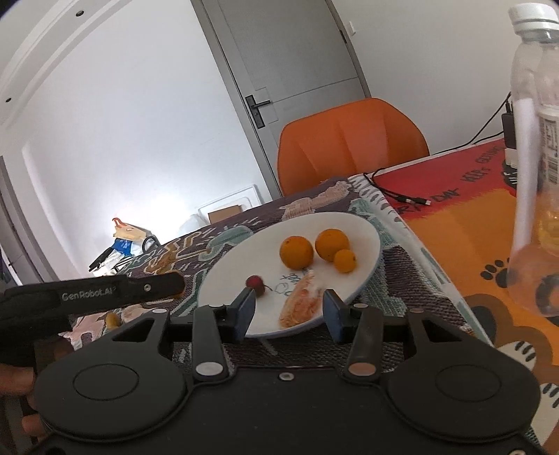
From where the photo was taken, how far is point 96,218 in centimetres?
188.0

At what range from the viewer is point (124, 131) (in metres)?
1.598

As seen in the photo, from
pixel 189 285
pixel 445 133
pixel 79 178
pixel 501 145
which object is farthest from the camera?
pixel 79 178

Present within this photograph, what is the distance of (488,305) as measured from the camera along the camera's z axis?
0.550 feet

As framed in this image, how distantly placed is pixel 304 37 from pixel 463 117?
120.4 centimetres

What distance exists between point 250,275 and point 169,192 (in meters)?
1.741

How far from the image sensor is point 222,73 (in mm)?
1467

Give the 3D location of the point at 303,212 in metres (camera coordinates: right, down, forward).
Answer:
(0.029, -0.033, 0.458)

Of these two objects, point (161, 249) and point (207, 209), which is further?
point (207, 209)

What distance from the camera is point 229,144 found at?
168.3cm

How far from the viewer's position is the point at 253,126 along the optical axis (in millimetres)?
1635

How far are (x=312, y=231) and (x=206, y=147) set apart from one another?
1.580m

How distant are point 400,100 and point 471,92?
0.607 meters

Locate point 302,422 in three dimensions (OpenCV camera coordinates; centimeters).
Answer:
(0.3, 3.7, 4.1)

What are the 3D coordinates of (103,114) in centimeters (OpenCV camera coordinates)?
(-144.1, -91.6, 152.3)

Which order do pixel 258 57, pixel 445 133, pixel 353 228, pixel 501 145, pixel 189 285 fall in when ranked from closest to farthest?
pixel 353 228
pixel 189 285
pixel 501 145
pixel 445 133
pixel 258 57

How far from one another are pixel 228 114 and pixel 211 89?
22.0 cm

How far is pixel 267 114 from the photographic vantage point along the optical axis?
5.264ft

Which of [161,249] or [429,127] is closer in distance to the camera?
[161,249]

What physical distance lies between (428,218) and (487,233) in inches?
3.59

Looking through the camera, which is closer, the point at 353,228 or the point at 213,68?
the point at 353,228

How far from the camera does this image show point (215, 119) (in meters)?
1.608

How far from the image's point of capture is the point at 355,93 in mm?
1547
